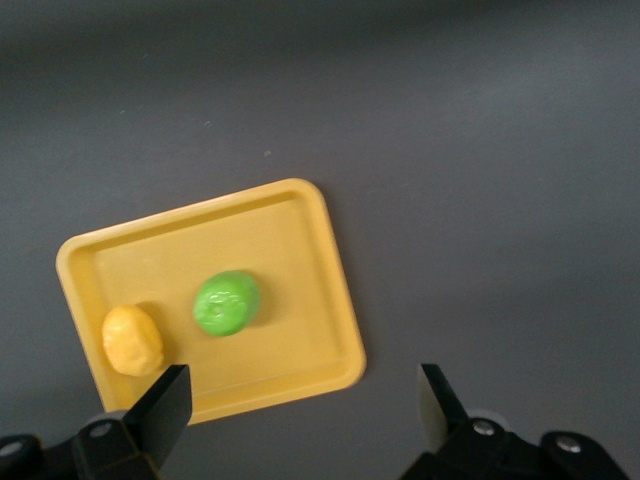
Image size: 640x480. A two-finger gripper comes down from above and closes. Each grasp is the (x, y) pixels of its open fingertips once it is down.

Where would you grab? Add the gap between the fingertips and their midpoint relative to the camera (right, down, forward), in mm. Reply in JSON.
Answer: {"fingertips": [[100, 337], [173, 330]], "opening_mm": 89, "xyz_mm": [-222, 110, 460]}

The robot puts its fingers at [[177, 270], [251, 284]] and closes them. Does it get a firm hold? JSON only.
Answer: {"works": false, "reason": "slips"}

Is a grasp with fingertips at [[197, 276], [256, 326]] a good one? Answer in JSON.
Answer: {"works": true}

